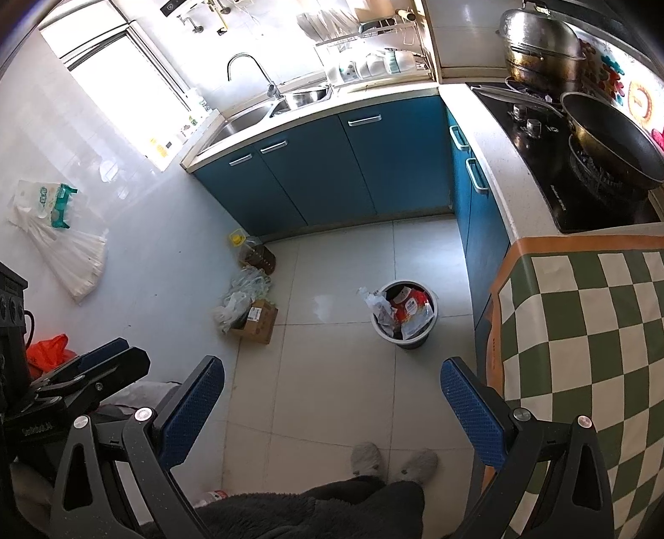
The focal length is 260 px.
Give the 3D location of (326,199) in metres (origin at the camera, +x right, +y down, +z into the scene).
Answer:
(-0.030, -0.364, 1.325)

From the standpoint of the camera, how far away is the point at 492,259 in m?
0.576

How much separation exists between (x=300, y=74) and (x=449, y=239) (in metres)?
1.218

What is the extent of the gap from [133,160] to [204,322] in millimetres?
874

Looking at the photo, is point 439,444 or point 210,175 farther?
point 210,175

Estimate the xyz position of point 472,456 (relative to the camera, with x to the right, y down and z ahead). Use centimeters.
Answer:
(57.0, 74.4, 72.4)

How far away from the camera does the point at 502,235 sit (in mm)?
465

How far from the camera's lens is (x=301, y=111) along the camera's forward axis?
37.16 inches

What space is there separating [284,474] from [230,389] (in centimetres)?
56.9

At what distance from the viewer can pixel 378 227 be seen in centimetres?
147.4

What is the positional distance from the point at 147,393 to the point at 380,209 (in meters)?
1.401

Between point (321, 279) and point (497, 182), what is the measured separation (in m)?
1.111

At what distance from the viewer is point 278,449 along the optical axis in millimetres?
1025

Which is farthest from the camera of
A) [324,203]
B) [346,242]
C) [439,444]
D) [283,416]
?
[346,242]

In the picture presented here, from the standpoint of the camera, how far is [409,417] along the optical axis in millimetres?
918

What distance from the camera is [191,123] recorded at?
1184 mm

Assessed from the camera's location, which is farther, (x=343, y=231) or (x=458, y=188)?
(x=343, y=231)

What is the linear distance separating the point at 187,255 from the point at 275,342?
64.9 centimetres

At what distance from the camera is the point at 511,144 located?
0.463 metres

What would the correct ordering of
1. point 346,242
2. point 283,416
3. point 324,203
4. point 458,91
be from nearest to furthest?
1. point 458,91
2. point 283,416
3. point 324,203
4. point 346,242

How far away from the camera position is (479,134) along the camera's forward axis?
518 mm

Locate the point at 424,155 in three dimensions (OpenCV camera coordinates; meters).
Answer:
(0.398, -0.501, 1.003)

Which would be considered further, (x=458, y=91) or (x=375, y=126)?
(x=375, y=126)
